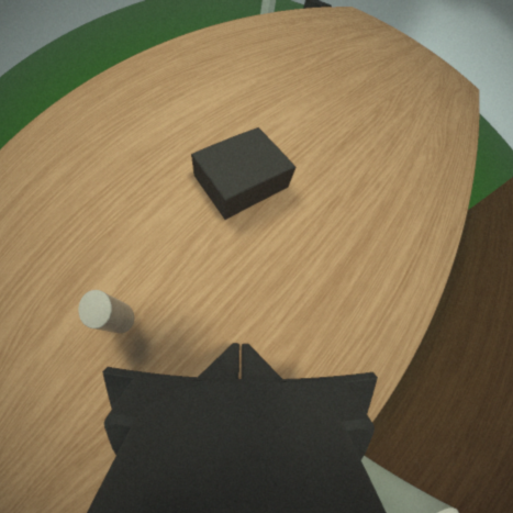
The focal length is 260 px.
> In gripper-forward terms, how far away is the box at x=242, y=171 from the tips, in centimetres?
4.5 cm
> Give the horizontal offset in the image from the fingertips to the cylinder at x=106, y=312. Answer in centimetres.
7.6 cm to the left
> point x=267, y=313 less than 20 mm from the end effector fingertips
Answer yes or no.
no
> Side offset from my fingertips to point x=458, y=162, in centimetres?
31.9 cm to the right
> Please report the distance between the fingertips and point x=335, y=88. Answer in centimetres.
34.1 cm
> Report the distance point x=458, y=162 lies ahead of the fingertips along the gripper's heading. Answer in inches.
5.5 in
